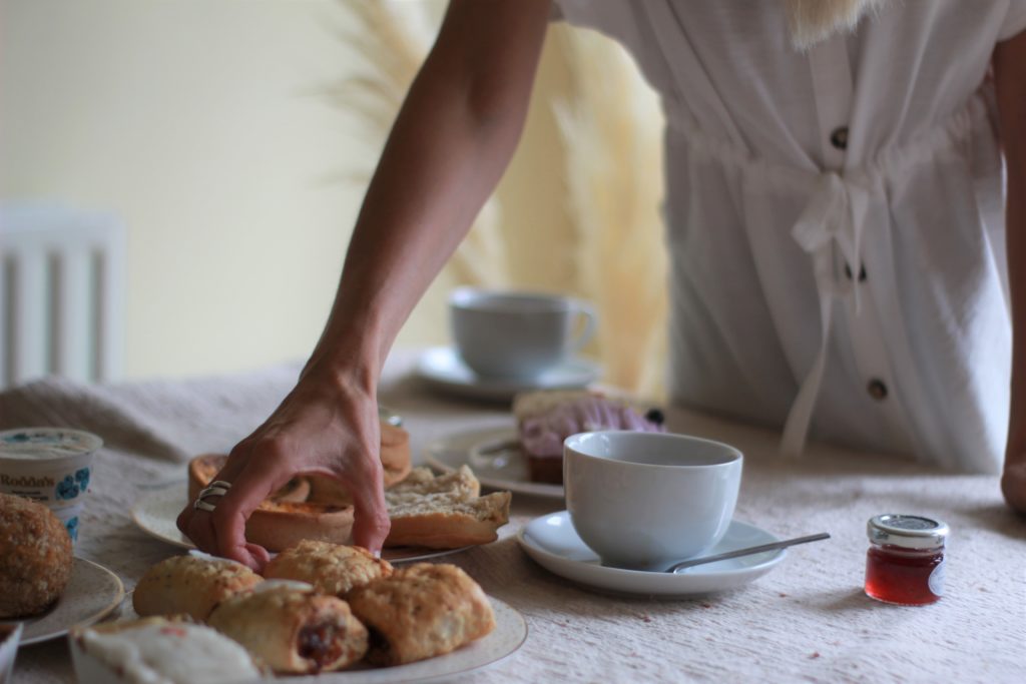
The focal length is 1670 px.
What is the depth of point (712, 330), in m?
1.540
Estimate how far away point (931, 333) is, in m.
1.333
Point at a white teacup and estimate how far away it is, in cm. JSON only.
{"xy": [649, 495], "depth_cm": 97.2}
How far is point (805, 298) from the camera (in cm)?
141.2
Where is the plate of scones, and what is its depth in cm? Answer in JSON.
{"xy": [332, 509], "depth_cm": 105.3}
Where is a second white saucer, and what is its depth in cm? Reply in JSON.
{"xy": [663, 585], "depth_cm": 96.3}
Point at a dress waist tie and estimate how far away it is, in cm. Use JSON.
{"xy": [821, 243], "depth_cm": 131.5}
